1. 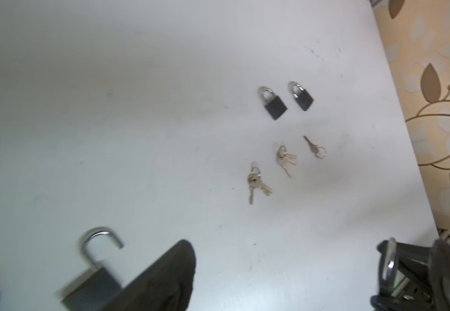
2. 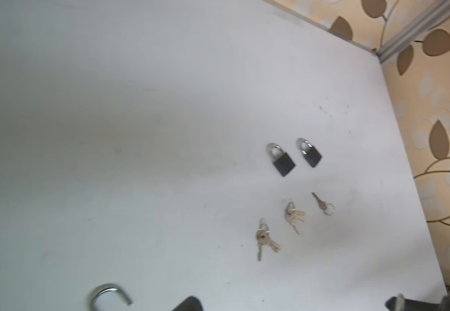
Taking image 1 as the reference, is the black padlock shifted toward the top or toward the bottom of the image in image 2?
toward the bottom
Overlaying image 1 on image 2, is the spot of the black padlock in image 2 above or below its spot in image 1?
below
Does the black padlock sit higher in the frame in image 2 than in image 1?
no
